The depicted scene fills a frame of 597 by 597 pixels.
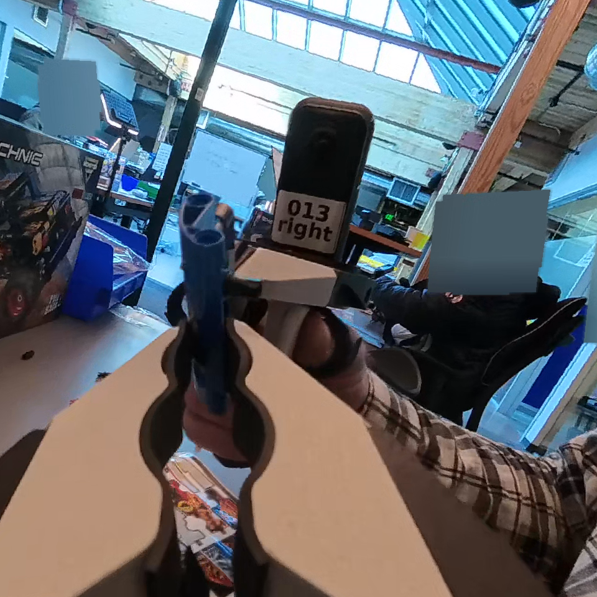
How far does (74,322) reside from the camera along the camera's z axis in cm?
57.6

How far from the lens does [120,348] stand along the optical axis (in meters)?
0.554

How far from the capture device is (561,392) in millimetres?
4181

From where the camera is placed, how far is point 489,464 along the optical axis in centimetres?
37.1

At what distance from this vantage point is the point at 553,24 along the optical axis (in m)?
3.984

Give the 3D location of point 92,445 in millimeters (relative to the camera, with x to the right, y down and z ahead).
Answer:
(-37, 27, 82)

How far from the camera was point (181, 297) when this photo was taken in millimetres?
228

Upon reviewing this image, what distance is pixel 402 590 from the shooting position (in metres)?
0.064

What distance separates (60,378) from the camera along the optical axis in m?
0.416

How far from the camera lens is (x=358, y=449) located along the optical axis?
0.292 ft
